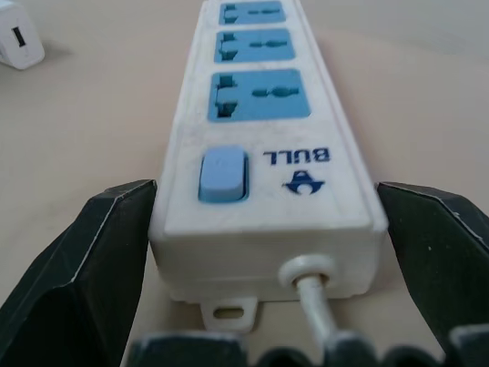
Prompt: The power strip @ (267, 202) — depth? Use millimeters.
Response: 85 millimeters.

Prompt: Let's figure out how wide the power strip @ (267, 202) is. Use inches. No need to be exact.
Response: 2 inches.

